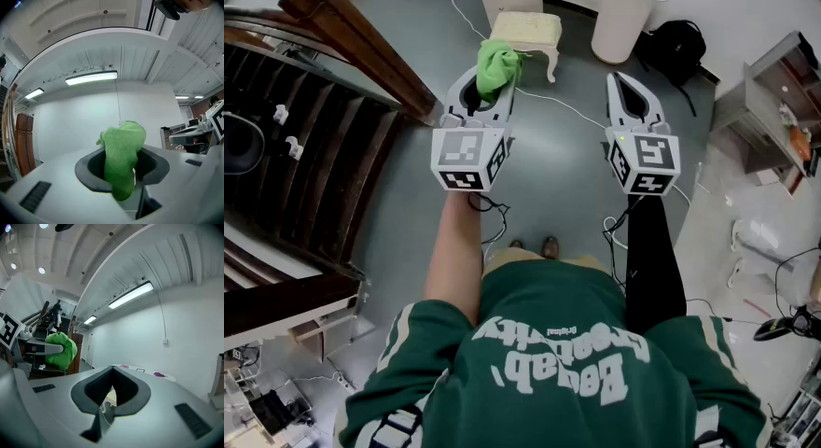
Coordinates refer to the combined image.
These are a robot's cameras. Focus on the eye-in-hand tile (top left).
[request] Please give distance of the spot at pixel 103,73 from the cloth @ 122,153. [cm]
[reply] 131.4
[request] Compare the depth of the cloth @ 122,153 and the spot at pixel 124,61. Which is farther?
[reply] spot at pixel 124,61
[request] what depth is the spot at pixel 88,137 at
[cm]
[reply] 143.2
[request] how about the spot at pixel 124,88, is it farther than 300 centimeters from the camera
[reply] No
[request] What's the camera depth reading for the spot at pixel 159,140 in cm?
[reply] 123.1
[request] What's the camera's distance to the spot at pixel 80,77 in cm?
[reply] 115.4
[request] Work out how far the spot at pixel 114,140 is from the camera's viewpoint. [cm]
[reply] 8.2
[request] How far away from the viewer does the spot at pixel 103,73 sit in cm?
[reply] 112.9
